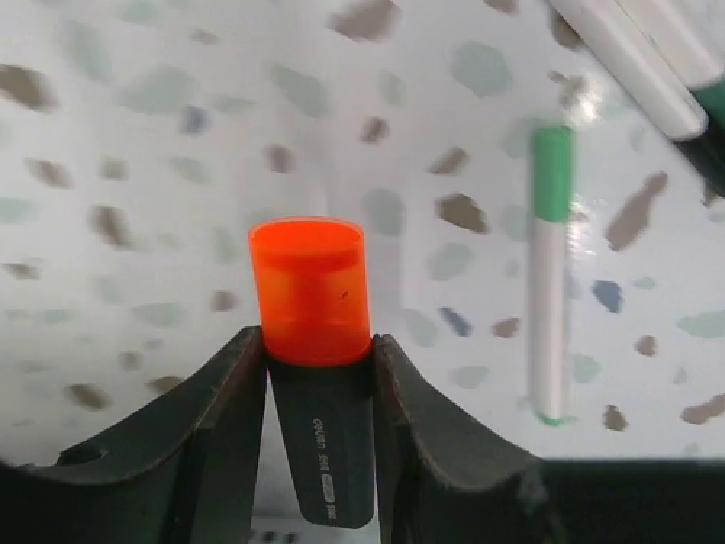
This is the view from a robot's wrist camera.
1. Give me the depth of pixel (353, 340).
Somewhere near 0.134 metres.
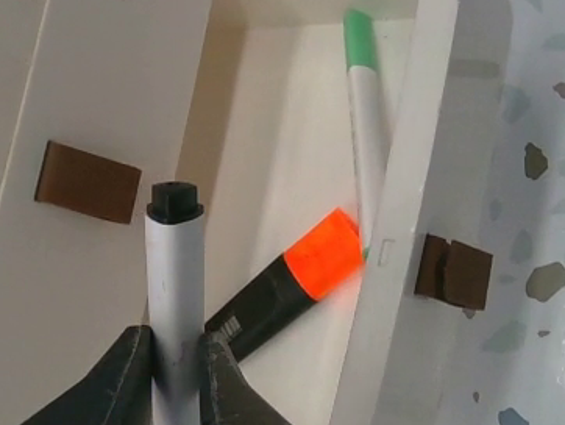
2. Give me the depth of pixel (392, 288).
Somewhere near 0.194 metres.
